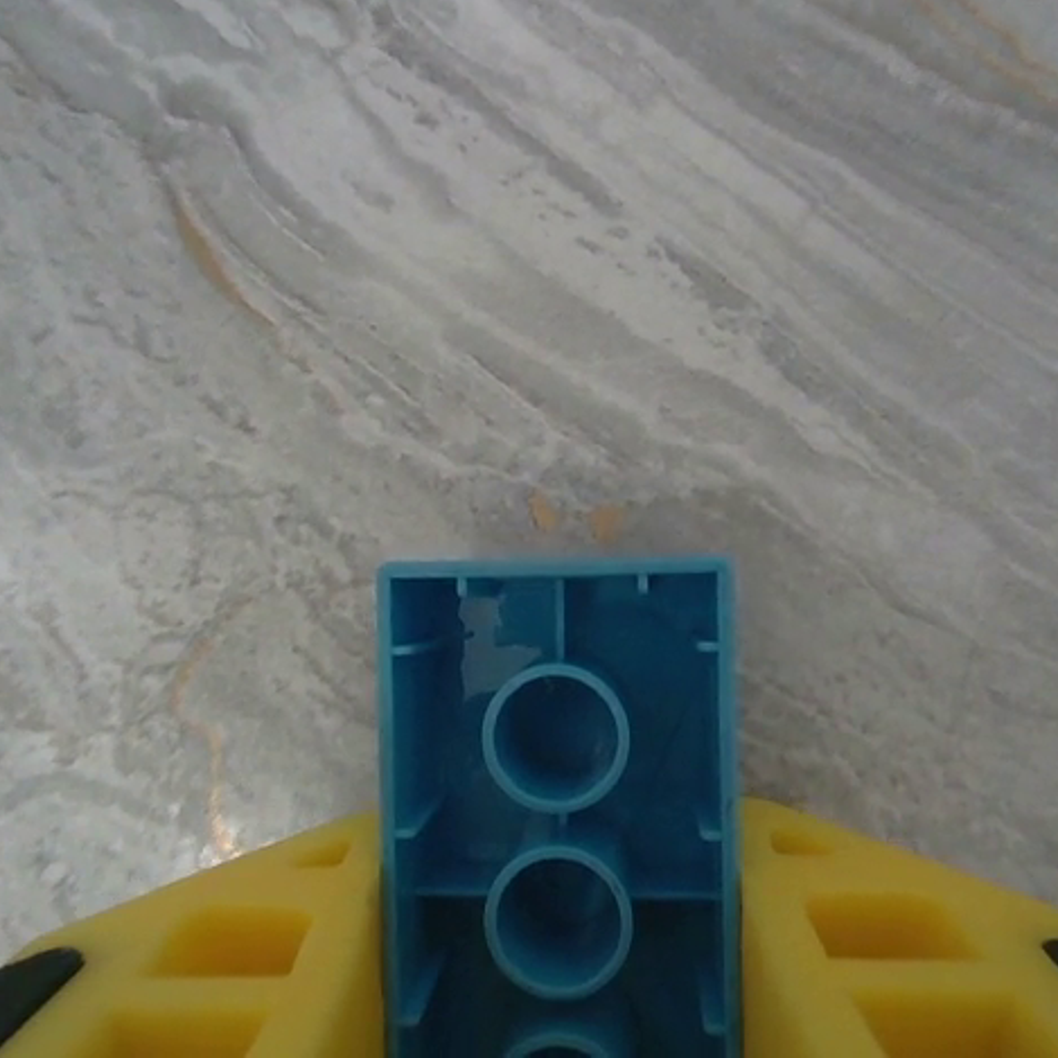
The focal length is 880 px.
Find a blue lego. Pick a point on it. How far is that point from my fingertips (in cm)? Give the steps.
Where the fingertips would meet: at (559, 851), depth ≈ 9.3 cm
Blue lego: at (558, 695), depth ≈ 9.1 cm
Forward = object depth − fingertip depth = 9.1 − 9.3 = -0.2 cm
Right of the fingertips ≈ 0.0 cm
Down from the fingertips ≈ -1.7 cm
Distance = √(forward² + right² + down²) = √((-0.2)² + 0.0² + (-1.7)²) = 1.7 cm
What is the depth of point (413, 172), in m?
0.115
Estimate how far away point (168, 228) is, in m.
0.118
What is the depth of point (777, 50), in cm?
11.1
